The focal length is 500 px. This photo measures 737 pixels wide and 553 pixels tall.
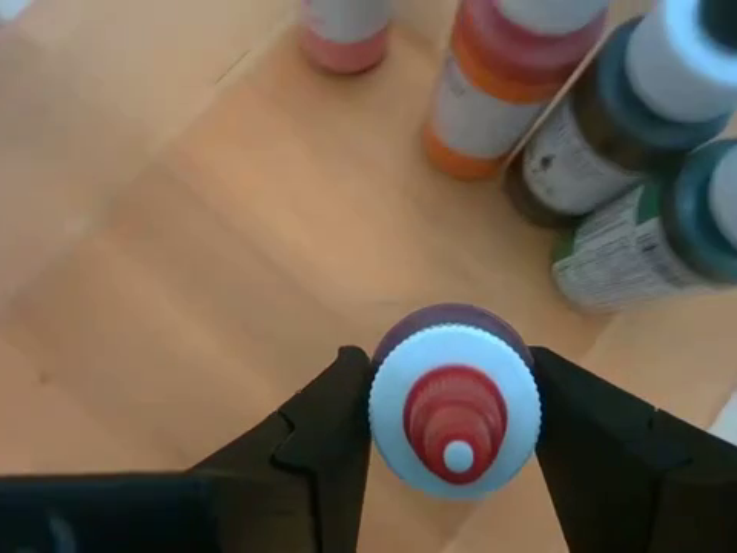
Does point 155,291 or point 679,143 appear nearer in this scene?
point 679,143

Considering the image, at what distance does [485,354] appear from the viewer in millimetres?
78

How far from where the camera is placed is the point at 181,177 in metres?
0.182

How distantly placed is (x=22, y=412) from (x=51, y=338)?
0.025 m

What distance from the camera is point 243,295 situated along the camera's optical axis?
6.93 inches

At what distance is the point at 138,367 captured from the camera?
171mm

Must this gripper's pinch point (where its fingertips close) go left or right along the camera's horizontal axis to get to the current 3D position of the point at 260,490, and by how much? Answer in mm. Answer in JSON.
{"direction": "left", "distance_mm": 27}

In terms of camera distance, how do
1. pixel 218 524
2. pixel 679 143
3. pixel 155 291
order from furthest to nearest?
pixel 155 291
pixel 679 143
pixel 218 524

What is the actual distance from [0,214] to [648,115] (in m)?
0.203

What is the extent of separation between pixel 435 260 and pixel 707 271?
0.294 feet

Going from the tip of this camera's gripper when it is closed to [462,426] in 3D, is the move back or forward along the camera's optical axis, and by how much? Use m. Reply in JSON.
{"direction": "back", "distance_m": 0.038}

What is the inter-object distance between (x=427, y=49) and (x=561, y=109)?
82 mm

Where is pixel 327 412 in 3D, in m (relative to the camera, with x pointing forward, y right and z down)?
(0.075, -0.006, 0.020)

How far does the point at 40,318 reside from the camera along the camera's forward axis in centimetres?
17.2

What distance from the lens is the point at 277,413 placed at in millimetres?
75

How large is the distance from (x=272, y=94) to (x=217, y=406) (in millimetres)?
114

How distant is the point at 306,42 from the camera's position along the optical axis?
180 millimetres

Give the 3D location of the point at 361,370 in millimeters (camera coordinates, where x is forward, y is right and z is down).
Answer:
(92, -1, 17)

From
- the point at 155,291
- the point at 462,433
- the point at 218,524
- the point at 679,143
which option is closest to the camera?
the point at 218,524

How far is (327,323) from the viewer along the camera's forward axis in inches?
6.89

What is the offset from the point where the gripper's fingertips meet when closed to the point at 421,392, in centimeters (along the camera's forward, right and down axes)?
(-3.4, -1.0, -0.2)

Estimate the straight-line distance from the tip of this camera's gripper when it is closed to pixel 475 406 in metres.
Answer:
0.036

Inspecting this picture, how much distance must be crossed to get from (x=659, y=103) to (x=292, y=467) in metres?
0.103

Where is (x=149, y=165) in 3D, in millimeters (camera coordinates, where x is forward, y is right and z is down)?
(183, -78, -40)

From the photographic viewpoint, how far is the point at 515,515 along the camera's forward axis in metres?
0.166

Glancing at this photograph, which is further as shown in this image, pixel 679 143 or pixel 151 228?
pixel 151 228

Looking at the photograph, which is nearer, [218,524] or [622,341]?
[218,524]
